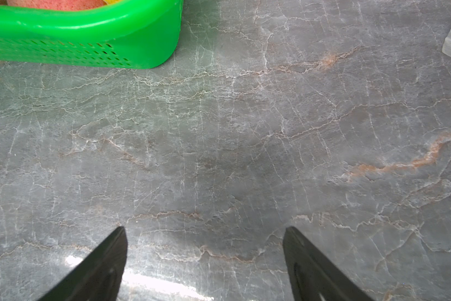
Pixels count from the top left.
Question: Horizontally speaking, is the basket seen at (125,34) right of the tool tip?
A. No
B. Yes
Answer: A.

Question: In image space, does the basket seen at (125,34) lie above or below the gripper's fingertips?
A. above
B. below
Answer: A.

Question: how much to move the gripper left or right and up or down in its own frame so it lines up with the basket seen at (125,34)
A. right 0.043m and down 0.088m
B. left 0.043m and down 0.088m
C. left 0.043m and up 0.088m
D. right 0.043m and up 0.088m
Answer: C.

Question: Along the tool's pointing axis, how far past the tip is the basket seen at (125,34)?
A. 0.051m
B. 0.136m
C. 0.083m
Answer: A.

